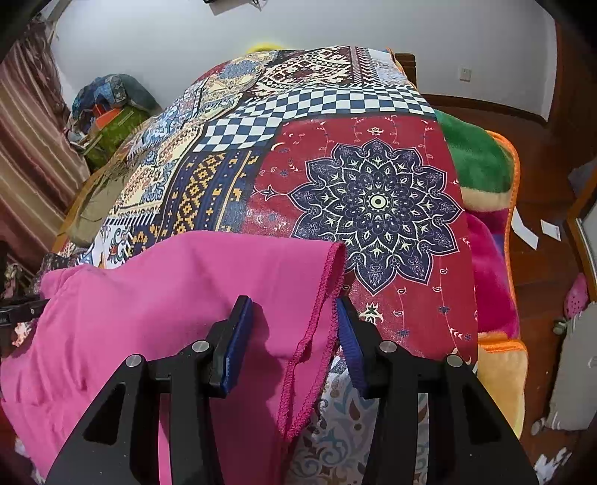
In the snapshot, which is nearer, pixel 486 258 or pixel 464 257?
pixel 464 257

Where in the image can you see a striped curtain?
(26, 149)

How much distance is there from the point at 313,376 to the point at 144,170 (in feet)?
0.955

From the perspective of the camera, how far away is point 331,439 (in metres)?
0.082

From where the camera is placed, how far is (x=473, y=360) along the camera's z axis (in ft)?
0.273

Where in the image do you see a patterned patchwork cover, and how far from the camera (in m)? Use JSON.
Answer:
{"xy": [377, 201], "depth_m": 0.147}

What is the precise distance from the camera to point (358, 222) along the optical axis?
0.472ft

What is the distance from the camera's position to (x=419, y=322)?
10.6cm

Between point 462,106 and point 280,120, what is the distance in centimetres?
166.3

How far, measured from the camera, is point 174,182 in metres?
0.197

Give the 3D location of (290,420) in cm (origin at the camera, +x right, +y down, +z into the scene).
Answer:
(-0.1, 8.1, 8.7)

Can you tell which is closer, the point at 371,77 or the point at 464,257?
the point at 464,257

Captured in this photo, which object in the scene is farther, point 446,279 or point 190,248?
point 190,248

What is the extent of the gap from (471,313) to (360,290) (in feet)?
0.232

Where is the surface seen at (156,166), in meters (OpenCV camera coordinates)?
(-0.164, -0.100, 0.233)

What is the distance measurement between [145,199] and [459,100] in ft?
5.847

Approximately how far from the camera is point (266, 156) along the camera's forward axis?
18.5 centimetres

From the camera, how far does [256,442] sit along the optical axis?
0.080 metres

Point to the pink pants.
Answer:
[168, 283]

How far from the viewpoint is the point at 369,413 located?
0.086 metres
